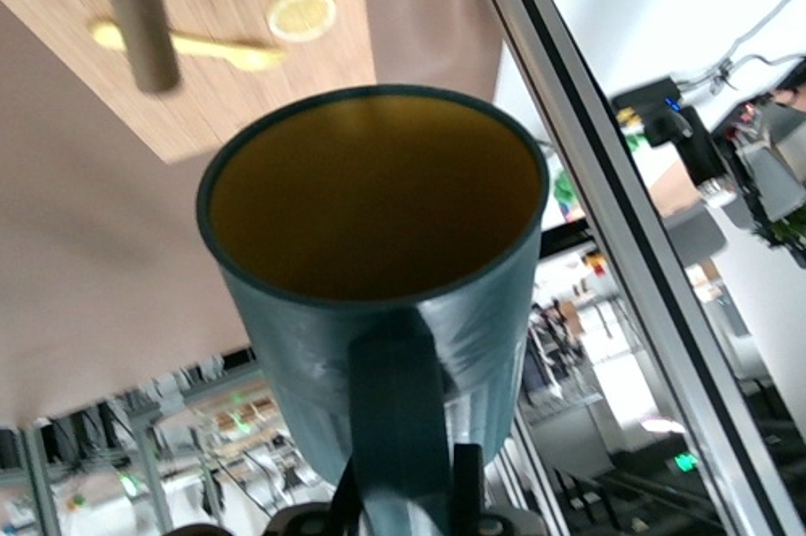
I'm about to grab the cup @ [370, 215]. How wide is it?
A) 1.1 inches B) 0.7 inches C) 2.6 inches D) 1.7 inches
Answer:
C
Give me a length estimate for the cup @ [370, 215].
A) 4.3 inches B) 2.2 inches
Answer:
A
